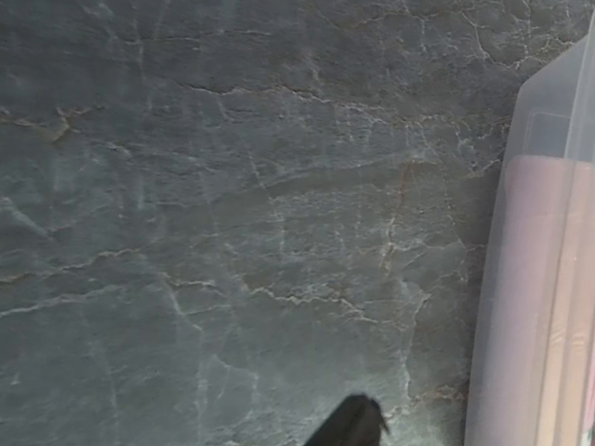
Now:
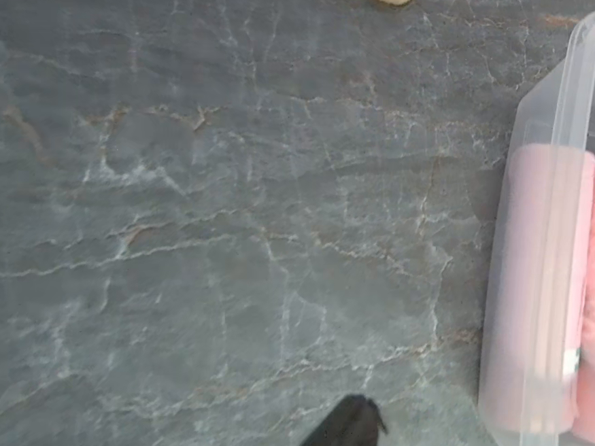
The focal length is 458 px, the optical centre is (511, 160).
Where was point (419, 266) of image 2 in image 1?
[385, 309]
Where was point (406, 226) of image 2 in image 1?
[367, 259]
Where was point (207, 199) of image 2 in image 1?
[79, 238]
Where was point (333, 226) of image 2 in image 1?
[265, 265]
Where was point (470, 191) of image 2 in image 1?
[453, 207]
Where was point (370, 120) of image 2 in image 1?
[315, 118]
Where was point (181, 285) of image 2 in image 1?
[48, 357]
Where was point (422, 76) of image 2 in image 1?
[387, 53]
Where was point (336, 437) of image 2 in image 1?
on the gripper
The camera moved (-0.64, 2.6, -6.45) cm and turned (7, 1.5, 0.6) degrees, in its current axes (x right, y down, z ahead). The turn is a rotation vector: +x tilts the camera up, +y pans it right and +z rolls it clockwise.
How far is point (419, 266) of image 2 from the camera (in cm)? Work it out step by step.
Same point in image 1: (385, 309)
Lens distortion: small, but non-square pixels can throw off triangulation
Depth: about 23.7 cm
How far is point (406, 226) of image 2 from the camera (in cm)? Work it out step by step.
Same point in image 1: (367, 259)
Lens distortion: small
Without the rotation = (367, 259) rotated by (-7, -1.5, -0.6) degrees = (350, 322)
Disparity in y = 322 - 226 = 96 px
Pixels from centre = 322 - 160 = 162 px
Depth = (focal length * move down - pixels from centre * move ahead) / disparity = (458 * 2.6 - 162 * (-6.45)) / 96 = (1190.8 - (-1044.9)) / 96 = 2235.7 / 96 = 23.3 cm
